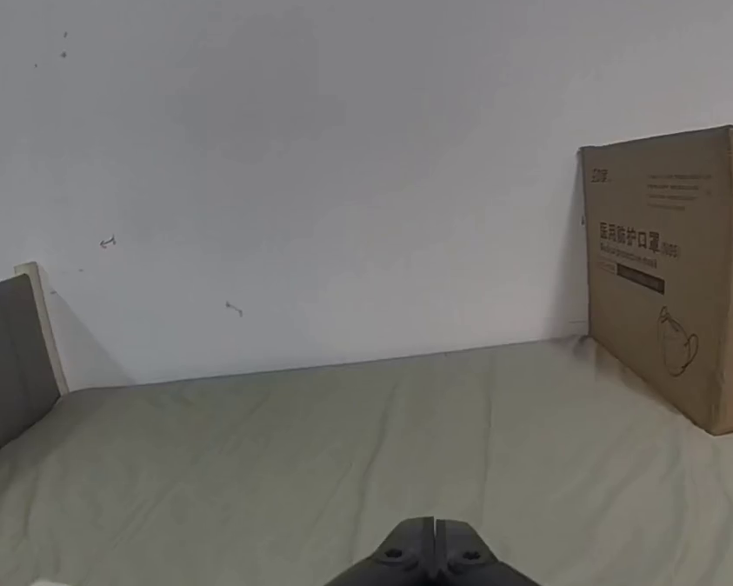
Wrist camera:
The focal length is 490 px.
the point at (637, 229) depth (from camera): 89.4 centimetres
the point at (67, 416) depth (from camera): 109.3 centimetres
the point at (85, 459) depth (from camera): 85.0 centimetres
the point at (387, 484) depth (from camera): 67.8 centimetres
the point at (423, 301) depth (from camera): 123.6 centimetres
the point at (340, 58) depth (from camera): 112.3 centimetres
